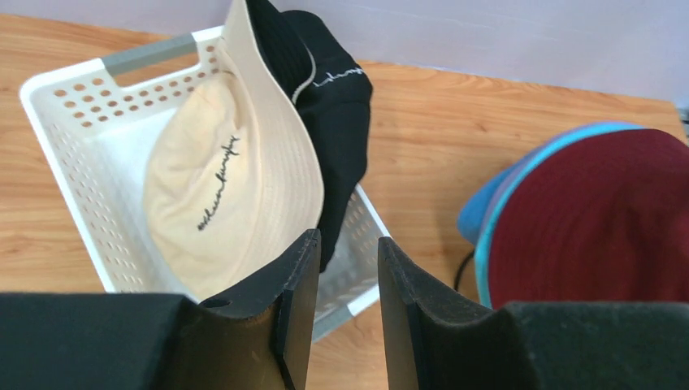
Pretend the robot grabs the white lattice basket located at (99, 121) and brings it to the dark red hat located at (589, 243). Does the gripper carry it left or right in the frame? right
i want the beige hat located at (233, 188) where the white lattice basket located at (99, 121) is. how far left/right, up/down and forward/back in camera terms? 13.7 cm left, 6.5 cm up and 2.7 cm forward
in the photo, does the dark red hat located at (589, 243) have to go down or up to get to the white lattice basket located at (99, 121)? up
